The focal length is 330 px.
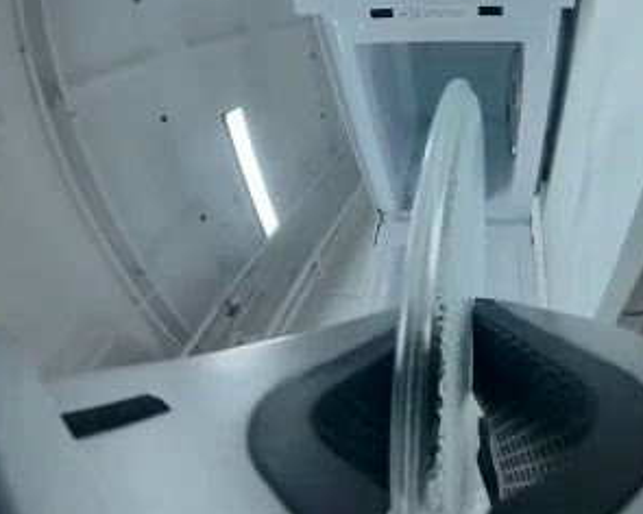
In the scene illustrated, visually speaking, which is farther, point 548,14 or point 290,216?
point 290,216

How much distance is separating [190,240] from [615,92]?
3614 mm

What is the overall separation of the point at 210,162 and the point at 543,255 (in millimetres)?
3508

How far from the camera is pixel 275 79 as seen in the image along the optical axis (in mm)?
3928

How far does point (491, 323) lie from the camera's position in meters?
0.094

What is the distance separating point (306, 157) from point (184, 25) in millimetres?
2464

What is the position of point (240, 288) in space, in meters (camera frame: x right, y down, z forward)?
(-0.815, 0.328, 3.676)

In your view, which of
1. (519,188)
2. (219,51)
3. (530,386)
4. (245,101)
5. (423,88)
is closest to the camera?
(530,386)

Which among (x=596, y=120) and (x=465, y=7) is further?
(x=465, y=7)

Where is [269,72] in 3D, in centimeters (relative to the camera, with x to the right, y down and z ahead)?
(-77.6, -215.2, 381.5)

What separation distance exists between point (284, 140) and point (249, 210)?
3.459ft

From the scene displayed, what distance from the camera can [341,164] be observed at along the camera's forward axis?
518.1 cm

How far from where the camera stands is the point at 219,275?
3.831m

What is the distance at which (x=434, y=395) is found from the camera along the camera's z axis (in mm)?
93

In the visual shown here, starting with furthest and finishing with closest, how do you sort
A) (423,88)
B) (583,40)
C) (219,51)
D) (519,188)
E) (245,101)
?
(245,101)
(219,51)
(423,88)
(519,188)
(583,40)

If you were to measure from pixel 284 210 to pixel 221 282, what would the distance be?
1217mm

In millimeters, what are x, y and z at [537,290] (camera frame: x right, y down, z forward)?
(276, 62, 387)

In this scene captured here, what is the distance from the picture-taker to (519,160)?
0.327 metres

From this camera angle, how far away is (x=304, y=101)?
14.642 ft

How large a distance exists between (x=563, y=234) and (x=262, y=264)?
3751 mm

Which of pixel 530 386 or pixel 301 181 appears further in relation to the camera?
pixel 301 181

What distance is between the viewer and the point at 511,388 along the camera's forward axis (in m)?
0.090

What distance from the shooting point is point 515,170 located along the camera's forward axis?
13.60 inches
